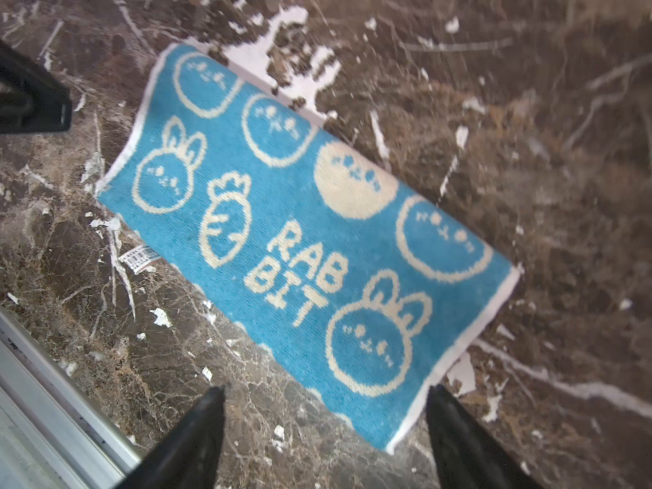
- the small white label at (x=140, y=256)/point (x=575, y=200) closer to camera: point (x=575, y=200)
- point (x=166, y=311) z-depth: 8.3 inches
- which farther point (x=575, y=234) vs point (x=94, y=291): point (x=94, y=291)
